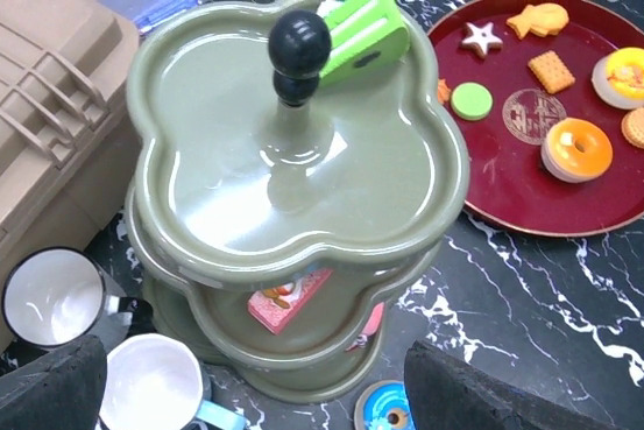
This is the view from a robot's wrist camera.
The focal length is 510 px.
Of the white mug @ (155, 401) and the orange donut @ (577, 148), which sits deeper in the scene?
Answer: The orange donut
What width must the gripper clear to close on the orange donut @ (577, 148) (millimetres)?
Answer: Approx. 72 millimetres
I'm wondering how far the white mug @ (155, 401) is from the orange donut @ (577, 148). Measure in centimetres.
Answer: Approx. 48.2 centimetres
